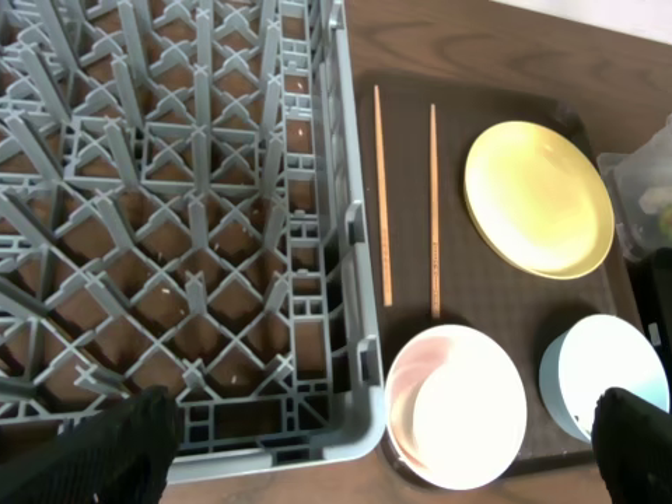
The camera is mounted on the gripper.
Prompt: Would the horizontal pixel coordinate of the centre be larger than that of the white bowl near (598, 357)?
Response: no

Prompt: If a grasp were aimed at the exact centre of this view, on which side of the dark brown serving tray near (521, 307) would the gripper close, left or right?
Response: left

